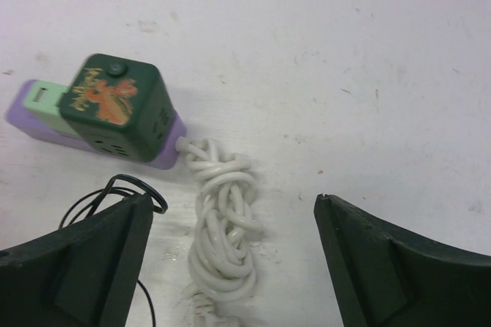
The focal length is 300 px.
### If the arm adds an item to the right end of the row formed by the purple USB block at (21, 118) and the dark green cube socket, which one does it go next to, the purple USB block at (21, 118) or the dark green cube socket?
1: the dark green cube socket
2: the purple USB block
1: the dark green cube socket

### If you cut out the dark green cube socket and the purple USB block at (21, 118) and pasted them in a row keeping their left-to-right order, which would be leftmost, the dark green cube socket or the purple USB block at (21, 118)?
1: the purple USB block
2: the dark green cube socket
1: the purple USB block

